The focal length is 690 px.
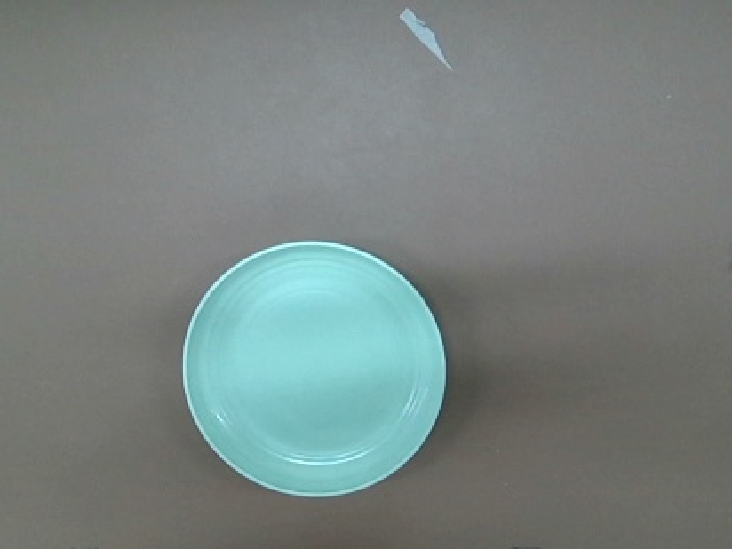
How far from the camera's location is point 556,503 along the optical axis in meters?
0.548

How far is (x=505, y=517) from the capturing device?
55.0 cm

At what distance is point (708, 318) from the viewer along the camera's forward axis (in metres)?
0.529

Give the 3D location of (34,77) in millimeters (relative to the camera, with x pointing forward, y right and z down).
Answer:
(517, -250, -148)

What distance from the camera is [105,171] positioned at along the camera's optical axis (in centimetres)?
52.4

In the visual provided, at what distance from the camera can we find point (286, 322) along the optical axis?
52.9 cm

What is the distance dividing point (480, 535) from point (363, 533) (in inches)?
3.76

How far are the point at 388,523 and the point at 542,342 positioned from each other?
192 millimetres

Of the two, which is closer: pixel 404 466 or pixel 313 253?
pixel 313 253

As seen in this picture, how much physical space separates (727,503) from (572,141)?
0.314m

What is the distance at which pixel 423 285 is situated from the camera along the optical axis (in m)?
0.530

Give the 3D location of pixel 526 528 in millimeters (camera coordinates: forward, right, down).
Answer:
(551, 130, 206)

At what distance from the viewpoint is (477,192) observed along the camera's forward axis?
521 millimetres

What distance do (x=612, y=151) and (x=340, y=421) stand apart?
0.289 metres

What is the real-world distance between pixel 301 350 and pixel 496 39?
0.272 m

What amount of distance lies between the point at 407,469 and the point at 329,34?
33.9 cm

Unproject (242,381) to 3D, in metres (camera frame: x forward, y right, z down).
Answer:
(0.534, -0.097, 0.084)

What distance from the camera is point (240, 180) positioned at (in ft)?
1.717

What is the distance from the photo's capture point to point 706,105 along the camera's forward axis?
51.1 cm

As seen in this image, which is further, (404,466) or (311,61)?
(404,466)
